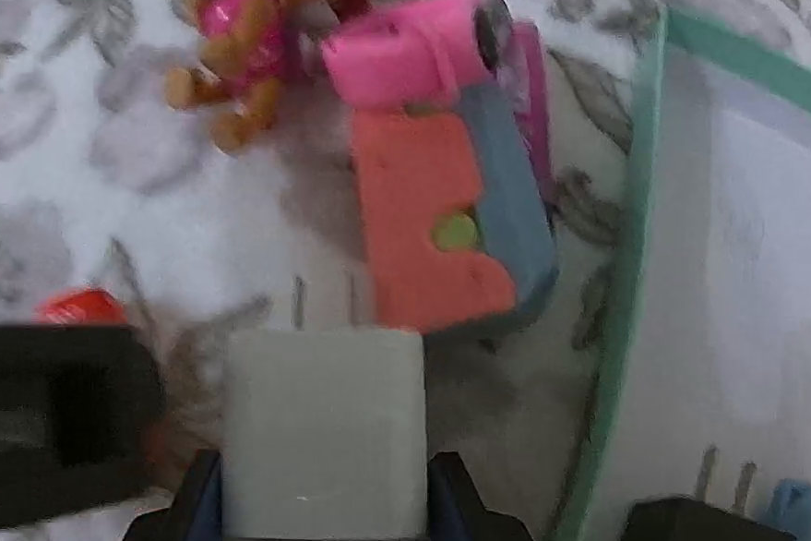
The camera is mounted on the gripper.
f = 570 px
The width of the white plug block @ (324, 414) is 3.8cm.
